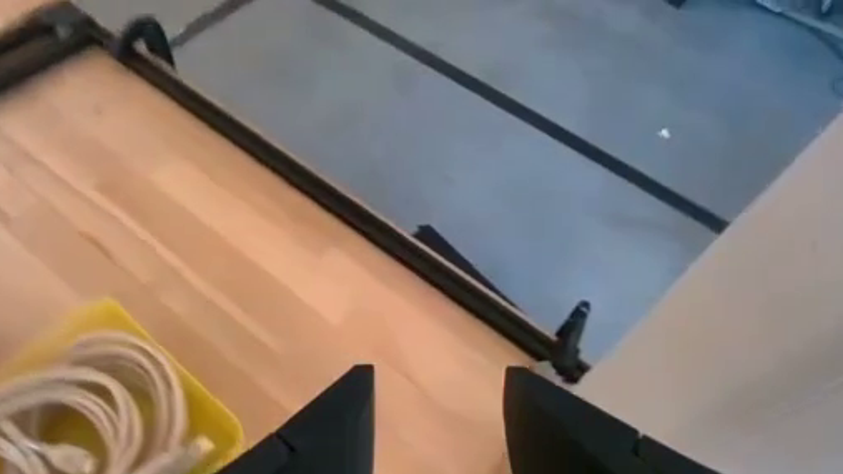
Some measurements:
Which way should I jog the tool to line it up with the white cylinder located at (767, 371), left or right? right
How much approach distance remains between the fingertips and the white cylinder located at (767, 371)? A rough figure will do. 40 mm
